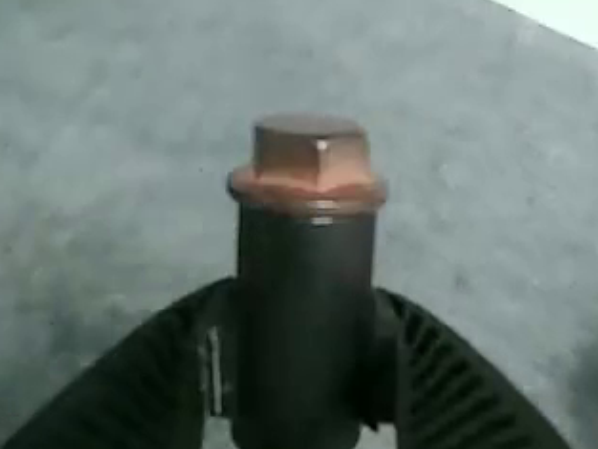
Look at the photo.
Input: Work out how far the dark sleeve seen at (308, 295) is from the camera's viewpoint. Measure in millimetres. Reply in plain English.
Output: The dark sleeve seen at (308, 295) lies at roughly 115 mm from the camera.
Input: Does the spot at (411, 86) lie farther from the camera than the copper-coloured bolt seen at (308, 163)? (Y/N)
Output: Y
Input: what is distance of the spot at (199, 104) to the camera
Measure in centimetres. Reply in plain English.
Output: From where the picture was taken, the spot at (199, 104) is about 34.8 cm away.
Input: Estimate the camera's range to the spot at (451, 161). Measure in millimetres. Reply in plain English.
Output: The camera sees the spot at (451, 161) at a depth of 358 mm.
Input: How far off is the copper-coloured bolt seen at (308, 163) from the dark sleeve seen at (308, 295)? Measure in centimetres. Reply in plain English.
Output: The 3D distance between the dark sleeve seen at (308, 295) and the copper-coloured bolt seen at (308, 163) comes to 1.7 cm.
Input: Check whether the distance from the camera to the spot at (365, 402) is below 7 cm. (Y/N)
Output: N
